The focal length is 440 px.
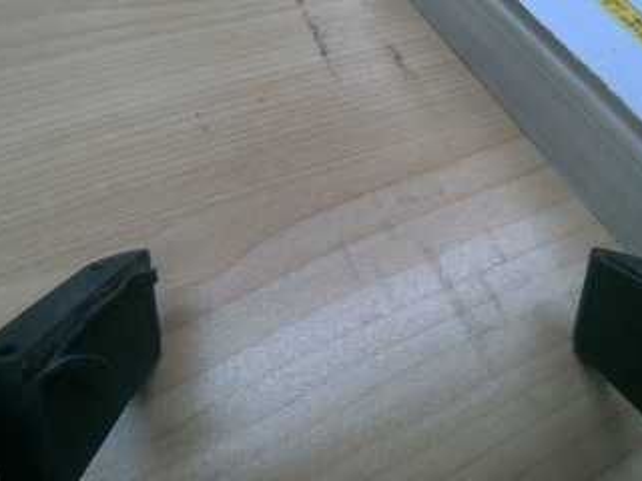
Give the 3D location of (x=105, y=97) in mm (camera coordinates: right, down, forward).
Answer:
(-66, -44, 133)

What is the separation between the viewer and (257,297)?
10.4 centimetres

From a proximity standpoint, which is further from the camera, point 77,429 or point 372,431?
point 372,431

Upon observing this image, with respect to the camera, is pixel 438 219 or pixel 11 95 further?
pixel 11 95

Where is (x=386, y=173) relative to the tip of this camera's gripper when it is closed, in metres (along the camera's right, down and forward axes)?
(0.008, -0.026, 0.005)

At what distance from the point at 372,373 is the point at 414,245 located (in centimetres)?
3.3

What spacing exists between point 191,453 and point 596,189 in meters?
0.113

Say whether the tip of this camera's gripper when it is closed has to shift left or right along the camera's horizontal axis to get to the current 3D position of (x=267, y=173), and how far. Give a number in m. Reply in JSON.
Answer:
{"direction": "left", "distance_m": 0.024}

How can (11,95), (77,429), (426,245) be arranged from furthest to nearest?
(11,95) > (426,245) > (77,429)

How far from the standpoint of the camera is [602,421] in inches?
3.57

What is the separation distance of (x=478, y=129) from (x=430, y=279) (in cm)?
5.0

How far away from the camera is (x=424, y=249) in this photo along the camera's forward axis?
10.8cm

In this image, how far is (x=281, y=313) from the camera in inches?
4.02

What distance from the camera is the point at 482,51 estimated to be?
12.6cm

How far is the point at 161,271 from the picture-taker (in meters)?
0.107

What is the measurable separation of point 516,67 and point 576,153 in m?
0.028

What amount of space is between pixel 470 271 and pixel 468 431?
36mm

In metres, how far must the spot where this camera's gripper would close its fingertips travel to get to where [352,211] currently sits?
0.015

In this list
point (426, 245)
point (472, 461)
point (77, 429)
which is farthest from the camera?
point (426, 245)

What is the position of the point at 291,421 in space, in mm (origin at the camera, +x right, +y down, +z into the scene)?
(-6, 38, 92)

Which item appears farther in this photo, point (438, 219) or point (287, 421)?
point (438, 219)

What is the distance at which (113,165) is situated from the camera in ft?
0.399

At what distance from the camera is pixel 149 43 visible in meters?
0.143

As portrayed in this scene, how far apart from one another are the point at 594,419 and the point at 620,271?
0.037 metres

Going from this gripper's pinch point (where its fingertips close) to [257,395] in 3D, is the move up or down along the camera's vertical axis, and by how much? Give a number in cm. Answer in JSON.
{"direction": "down", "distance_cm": 2.6}

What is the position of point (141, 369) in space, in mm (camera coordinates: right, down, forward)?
(-34, 24, 82)

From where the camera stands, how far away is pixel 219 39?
143 mm
